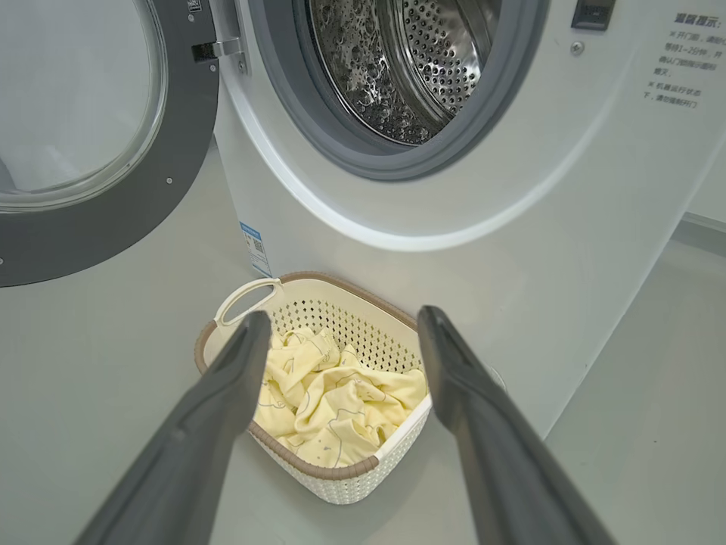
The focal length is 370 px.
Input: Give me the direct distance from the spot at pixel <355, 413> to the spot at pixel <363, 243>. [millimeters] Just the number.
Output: 199
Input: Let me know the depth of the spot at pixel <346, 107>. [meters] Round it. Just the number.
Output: 0.43
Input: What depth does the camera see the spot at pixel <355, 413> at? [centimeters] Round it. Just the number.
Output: 42
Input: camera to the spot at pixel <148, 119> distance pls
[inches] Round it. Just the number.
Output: 17
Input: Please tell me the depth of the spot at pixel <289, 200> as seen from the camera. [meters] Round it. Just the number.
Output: 0.53
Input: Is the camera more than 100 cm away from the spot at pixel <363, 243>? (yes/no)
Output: no
